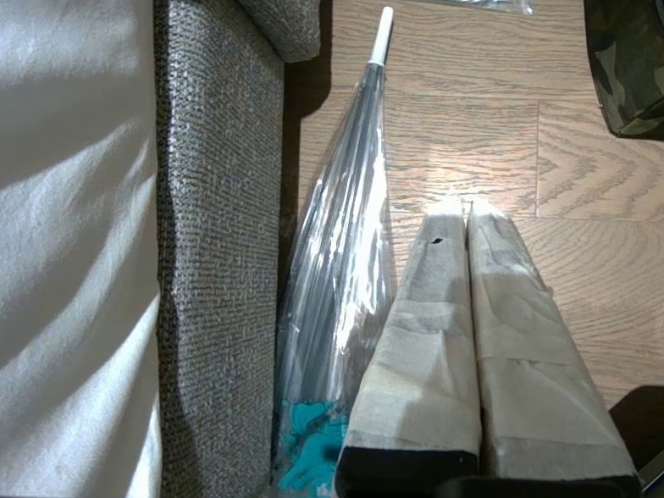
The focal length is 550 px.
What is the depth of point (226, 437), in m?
0.39
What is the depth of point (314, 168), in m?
0.59
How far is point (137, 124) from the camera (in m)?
0.24
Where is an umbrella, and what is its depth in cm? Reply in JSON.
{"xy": [340, 279], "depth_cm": 55.5}
